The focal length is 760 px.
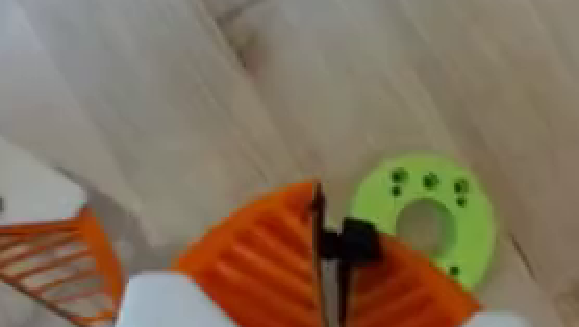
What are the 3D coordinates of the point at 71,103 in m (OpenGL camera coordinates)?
(-0.122, 0.034, -0.434)

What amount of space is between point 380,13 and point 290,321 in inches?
13.15

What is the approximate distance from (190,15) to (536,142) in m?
0.225

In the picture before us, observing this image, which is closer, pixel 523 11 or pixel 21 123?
pixel 21 123

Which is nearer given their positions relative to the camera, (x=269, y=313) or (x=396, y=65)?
(x=269, y=313)

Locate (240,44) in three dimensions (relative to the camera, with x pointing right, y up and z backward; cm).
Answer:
(-2.8, 7.0, -45.1)

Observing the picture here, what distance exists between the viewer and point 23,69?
0.433 m

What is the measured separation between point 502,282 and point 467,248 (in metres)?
0.041

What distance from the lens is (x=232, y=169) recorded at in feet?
1.454

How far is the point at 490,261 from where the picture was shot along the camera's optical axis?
46.0 centimetres

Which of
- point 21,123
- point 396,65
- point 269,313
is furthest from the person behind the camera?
point 396,65

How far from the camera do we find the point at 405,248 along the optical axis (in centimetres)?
18.3

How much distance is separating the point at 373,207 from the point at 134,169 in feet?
0.451

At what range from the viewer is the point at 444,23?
471mm

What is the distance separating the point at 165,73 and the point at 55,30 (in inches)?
2.57

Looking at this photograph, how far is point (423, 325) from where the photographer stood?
0.164m

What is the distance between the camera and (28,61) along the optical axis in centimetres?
43.4

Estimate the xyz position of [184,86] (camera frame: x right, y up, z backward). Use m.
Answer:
(-0.060, 0.044, -0.444)

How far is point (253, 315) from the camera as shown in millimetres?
160

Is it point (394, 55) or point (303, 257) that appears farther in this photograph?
point (394, 55)

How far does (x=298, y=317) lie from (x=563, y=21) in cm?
38.5

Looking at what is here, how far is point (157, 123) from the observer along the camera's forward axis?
1.443ft

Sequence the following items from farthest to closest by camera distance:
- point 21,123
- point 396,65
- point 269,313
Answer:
1. point 396,65
2. point 21,123
3. point 269,313
